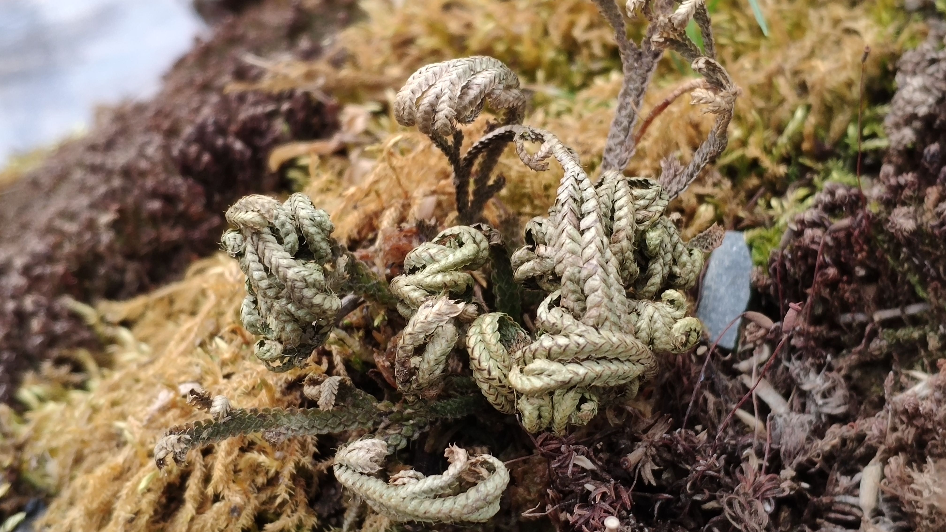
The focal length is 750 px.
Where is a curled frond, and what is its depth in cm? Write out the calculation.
Position in the image: (268, 425)
Endpoints: (154, 446), (377, 408)
Size in the image = √((377 − 154)² + (446 − 408)²) = 226 px
Actual size ≈ 1.7 cm
Depth = focal length × actual size / size in the image = 750 × 1.7 / 226 = 5.6 cm
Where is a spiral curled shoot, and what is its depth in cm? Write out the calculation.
Position in the image: (588, 296)
Endpoints: (540, 430), (625, 177)
Size in the image = √((625 − 540)² + (430 − 177)²) = 267 px
Actual size ≈ 1.9 cm
Depth = focal length × actual size / size in the image = 750 × 1.9 / 267 = 5.3 cm
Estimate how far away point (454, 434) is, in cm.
6.4
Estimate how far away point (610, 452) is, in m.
0.061
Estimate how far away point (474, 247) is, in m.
0.057
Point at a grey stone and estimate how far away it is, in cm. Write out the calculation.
Position in the image: (726, 289)
Endpoints: (719, 346), (735, 231)
Size in the image = √((735 − 719)² + (346 − 231)²) = 116 px
Actual size ≈ 1.1 cm
Depth = focal length × actual size / size in the image = 750 × 1.1 / 116 = 7.1 cm
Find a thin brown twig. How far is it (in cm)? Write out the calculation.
Position in the image: (859, 124)
Endpoints: (863, 205), (865, 46)
Size in the image = √((865 − 863)² + (205 − 46)²) = 159 px
Actual size ≈ 1.4 cm
Depth = focal length × actual size / size in the image = 750 × 1.4 / 159 = 6.6 cm
